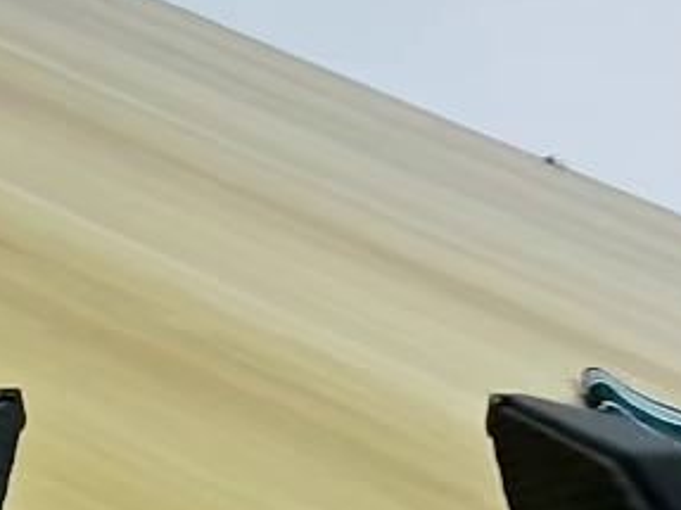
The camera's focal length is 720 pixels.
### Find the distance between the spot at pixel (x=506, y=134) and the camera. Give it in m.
It's 0.744 m away.

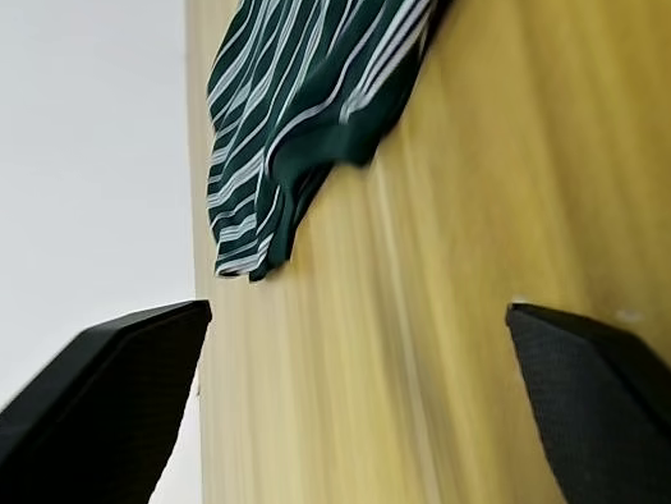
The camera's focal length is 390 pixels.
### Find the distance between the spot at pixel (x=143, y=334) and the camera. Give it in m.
It's 0.070 m away.

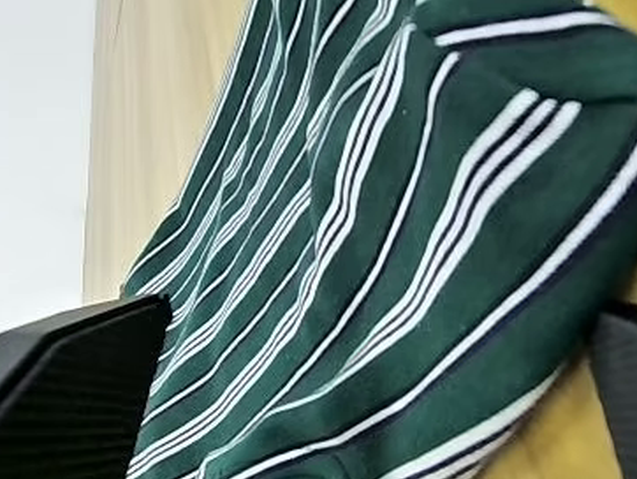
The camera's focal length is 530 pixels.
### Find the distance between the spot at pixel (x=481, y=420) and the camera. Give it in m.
It's 0.111 m away.

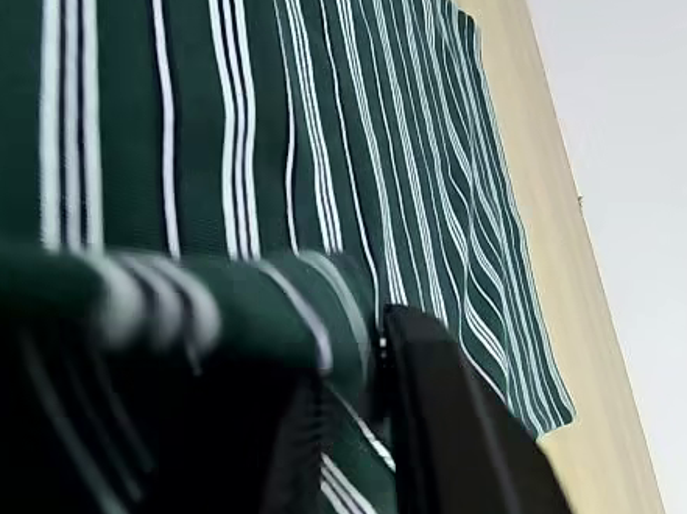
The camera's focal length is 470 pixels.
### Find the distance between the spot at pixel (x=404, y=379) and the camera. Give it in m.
It's 0.069 m away.

